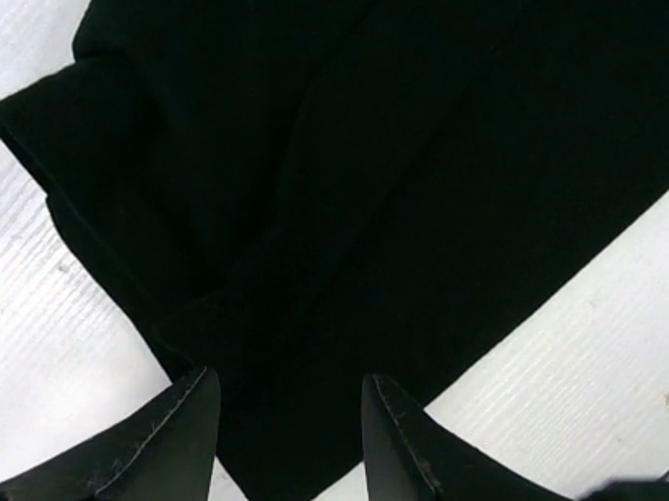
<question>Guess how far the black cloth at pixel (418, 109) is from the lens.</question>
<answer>Estimated at 22.7 cm.</answer>
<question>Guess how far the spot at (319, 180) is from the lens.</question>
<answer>Estimated at 22.5 cm.</answer>
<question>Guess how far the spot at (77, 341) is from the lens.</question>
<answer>Estimated at 22.8 cm.</answer>
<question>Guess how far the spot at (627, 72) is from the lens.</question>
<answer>Estimated at 23.7 cm.</answer>
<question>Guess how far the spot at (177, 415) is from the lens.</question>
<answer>Estimated at 11.3 cm.</answer>
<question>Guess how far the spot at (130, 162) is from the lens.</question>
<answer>Estimated at 21.4 cm.</answer>
